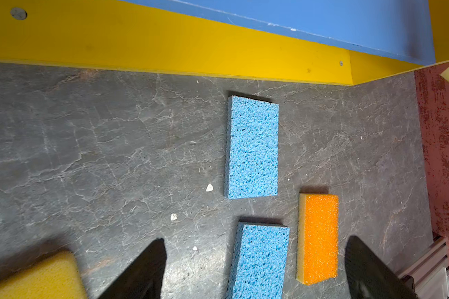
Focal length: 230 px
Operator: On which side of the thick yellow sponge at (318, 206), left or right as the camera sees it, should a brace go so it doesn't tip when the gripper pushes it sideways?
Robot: right
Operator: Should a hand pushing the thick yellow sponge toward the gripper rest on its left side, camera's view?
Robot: no
